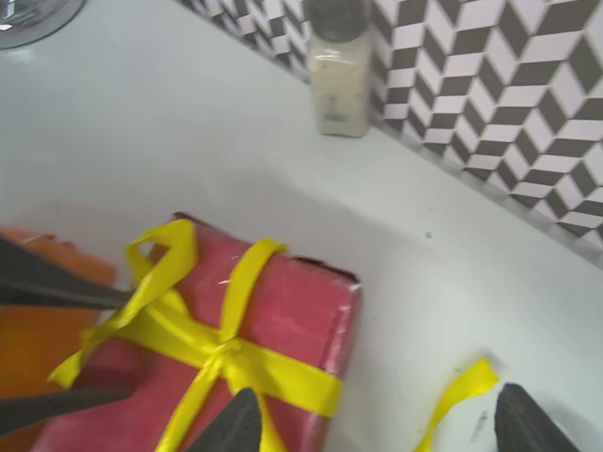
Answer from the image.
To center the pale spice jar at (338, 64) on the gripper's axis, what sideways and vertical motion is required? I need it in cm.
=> To center the pale spice jar at (338, 64) on the tool axis, the gripper moves 1.0 cm left and 5.8 cm up.
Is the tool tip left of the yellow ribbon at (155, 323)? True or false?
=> False
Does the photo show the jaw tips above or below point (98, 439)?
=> The jaw tips appear above point (98, 439) in the photo.
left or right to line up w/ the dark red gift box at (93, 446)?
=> Easy: left.
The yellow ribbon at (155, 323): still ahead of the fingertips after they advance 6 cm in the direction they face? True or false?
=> True
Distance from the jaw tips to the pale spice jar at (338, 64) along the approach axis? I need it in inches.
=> The pale spice jar at (338, 64) is 9.6 in ahead.
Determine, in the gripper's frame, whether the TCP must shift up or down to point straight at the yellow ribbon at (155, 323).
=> To aim directly at the yellow ribbon at (155, 323), the end effector must shift, in its own frame, down.
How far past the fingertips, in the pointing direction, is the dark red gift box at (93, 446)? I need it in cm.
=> Close to 4.3 cm.
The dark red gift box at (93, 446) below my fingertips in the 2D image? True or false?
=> True.
